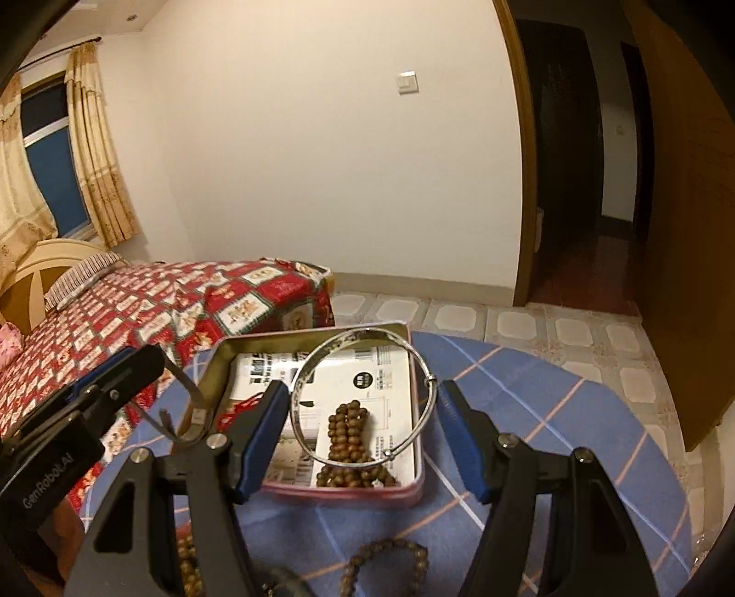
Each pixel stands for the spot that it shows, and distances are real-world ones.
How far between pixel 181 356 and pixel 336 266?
127.4 centimetres

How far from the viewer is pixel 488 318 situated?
3.993ft

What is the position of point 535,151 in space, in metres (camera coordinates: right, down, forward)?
(0.693, -0.636, 0.804)

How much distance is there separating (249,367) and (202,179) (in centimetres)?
188.8

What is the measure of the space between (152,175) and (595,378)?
9.843 feet

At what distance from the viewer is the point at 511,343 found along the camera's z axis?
105.7cm

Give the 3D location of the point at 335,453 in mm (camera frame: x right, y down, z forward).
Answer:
(-18, 105, 194)

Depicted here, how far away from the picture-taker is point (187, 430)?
197 millimetres

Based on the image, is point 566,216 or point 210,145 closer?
point 210,145

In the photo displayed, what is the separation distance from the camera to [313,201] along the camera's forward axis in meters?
1.38

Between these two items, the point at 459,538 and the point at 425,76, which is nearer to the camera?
the point at 459,538

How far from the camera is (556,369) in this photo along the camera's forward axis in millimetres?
213

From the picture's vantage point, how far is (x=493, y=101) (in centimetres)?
75.8

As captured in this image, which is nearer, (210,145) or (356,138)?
(356,138)

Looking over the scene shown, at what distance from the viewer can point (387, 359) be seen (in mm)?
270

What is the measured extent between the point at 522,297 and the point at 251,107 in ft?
5.69

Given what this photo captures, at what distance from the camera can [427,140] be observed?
3.208 ft
